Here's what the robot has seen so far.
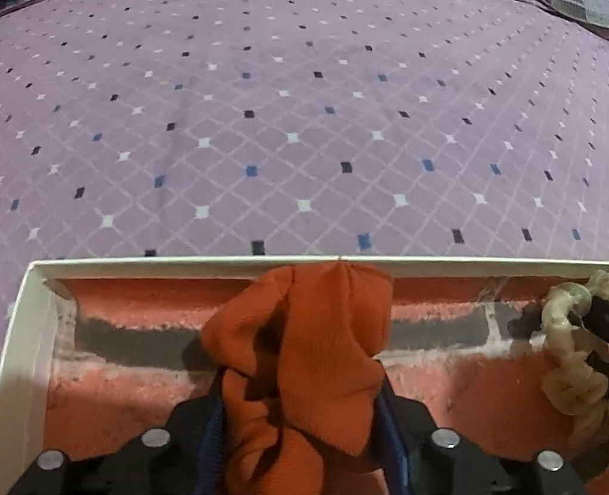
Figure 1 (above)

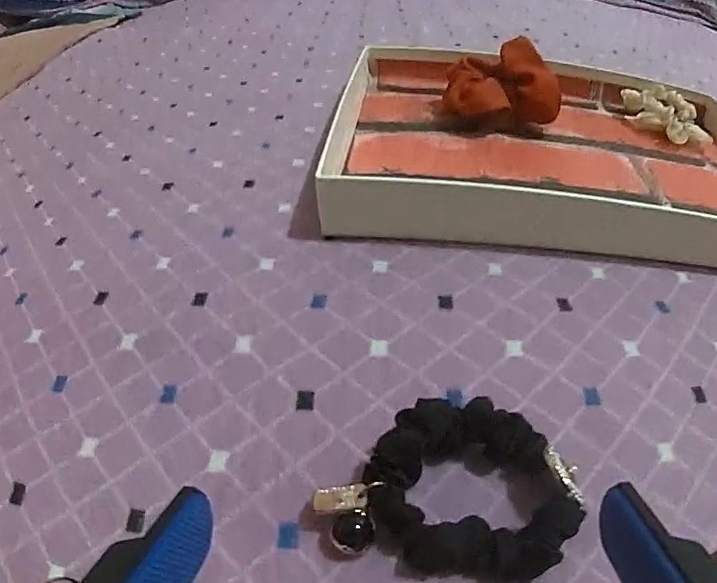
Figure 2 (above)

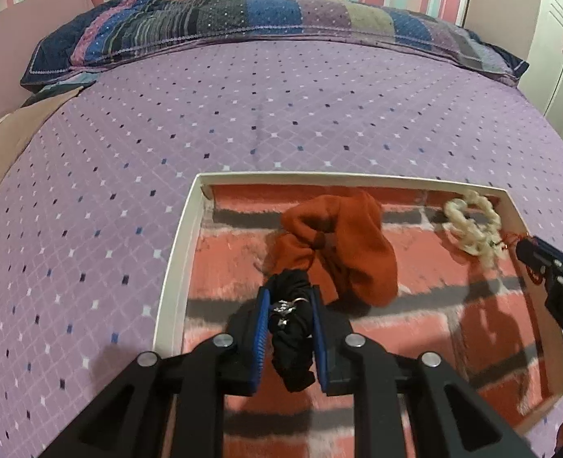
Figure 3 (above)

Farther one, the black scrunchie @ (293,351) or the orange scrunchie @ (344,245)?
The orange scrunchie
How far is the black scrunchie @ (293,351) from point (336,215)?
Roughly 8.5 centimeters
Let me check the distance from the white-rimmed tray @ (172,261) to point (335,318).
Roughly 11.3 centimeters
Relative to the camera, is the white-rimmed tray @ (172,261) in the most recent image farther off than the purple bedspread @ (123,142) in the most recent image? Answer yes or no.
No
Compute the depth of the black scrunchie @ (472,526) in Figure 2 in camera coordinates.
Roughly 13.1 centimeters
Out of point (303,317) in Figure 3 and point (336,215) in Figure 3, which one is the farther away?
Point (336,215) in Figure 3
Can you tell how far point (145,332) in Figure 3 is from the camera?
Roughly 15.5 centimeters
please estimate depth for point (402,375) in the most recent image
Roughly 5.9 centimeters
